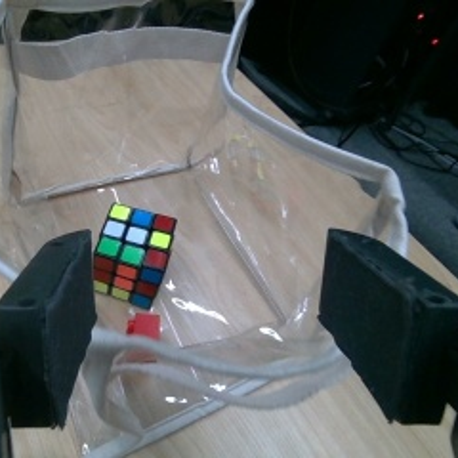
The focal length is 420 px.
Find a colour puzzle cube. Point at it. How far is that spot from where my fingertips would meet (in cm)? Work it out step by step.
Where the fingertips would meet: pixel (205, 261), depth ≈ 11.2 cm
Colour puzzle cube: pixel (136, 241), depth ≈ 32.1 cm
Ahead = object depth - fingertip depth = 32.1 - 11.2 = 20.9 cm
Right of the fingertips ≈ -3.7 cm
Down from the fingertips ≈ 0.0 cm
Straight-line distance = √(ahead² + right² + down²) = √(20.9² + (-3.7)² + 0.0²) = 21.2 cm
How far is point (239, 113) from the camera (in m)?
0.231
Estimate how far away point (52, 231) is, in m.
0.382
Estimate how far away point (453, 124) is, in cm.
200.0
